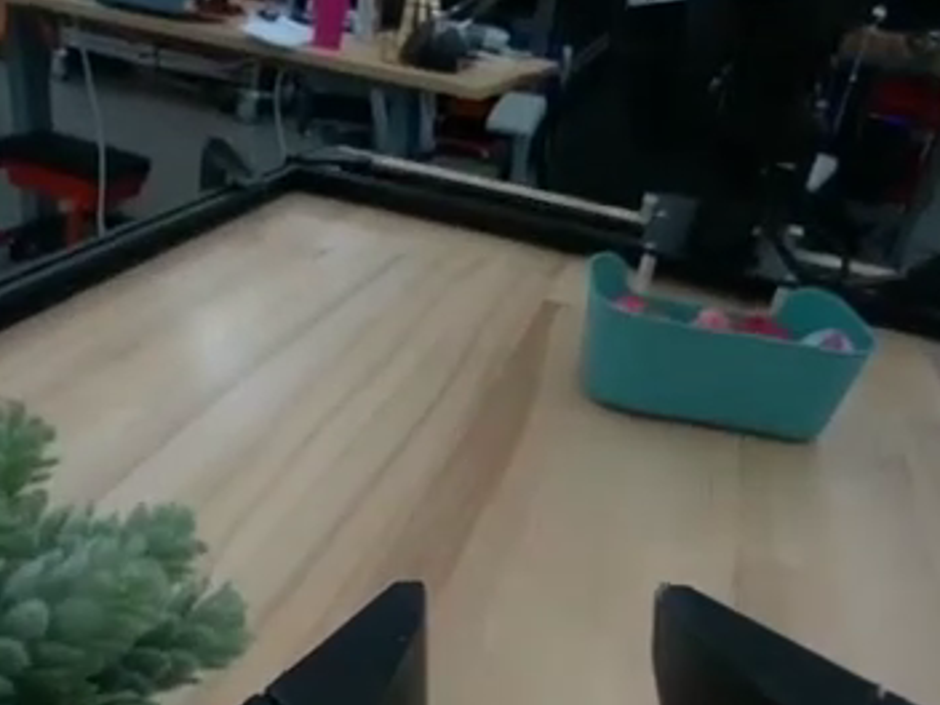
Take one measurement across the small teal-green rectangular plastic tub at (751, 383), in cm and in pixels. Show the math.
Physical size ≈ 14.5 cm
Opposite edges: (585, 327), (859, 374)
Apparent size = √((859 - 585)² + (374 - 327)²) = 278 px
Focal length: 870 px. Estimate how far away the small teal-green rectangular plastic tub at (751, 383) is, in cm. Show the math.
Distance = focal length × physical size / apparent size = 870 × 14.5 / 278 = 45.4 cm
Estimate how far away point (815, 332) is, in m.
0.51
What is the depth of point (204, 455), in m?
0.38
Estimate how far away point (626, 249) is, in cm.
70.6
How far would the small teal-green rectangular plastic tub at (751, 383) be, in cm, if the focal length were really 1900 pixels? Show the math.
Distance = focal length × physical size / apparent size = 1900 × 14.5 / 278 = 99.1 cm
